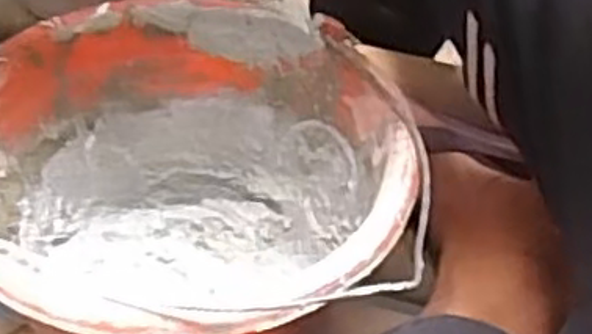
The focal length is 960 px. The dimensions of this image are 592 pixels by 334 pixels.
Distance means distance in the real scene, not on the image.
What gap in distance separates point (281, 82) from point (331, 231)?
93 mm

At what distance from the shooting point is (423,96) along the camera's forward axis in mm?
669

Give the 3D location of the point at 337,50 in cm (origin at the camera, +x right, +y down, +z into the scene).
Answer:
(2.4, -6.6, 54.0)

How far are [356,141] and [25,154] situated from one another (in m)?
0.186

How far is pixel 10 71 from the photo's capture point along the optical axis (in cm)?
51.7

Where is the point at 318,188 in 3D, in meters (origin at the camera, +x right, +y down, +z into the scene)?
(0.014, 0.013, 0.576)

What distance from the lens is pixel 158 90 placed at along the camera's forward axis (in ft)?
1.920

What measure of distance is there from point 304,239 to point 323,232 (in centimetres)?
1.9

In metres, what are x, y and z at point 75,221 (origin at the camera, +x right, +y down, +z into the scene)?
(-0.134, 0.033, 0.587)

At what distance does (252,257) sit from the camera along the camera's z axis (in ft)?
1.931

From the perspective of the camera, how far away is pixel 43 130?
0.551m

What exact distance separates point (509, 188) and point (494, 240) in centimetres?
4.1

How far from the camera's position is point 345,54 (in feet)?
1.763

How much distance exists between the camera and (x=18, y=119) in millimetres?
531

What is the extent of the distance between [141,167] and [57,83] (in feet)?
0.289

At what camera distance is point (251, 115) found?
0.596m

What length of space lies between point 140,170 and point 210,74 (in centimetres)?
8.0

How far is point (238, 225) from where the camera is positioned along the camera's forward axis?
0.595 metres
